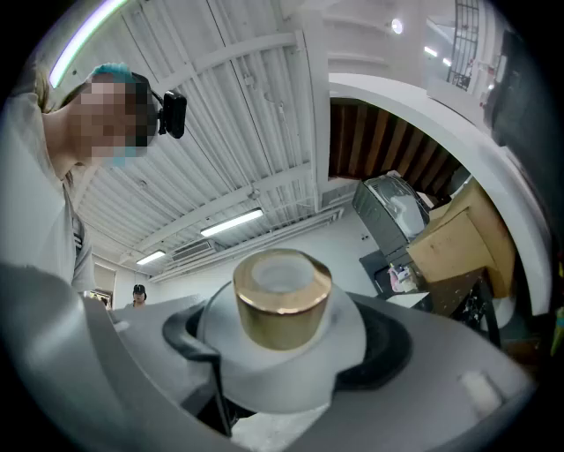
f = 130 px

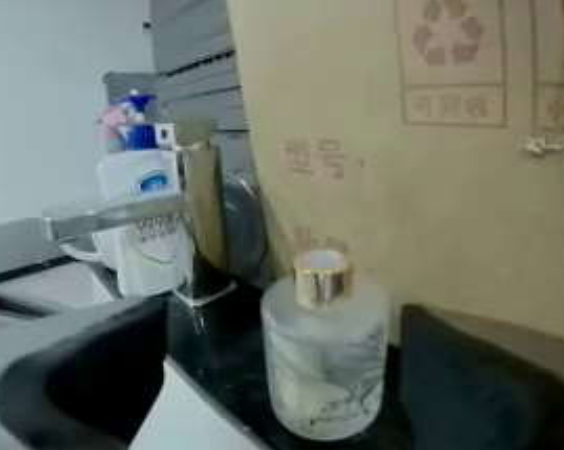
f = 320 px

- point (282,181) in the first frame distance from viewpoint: 2.1m.
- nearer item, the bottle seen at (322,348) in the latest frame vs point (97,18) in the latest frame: The bottle seen at (322,348) in the latest frame.
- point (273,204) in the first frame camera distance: 2.7m.
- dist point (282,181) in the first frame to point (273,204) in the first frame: 0.7m.
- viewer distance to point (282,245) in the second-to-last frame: 3.2m.
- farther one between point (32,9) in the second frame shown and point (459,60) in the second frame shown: Point (32,9) in the second frame shown.
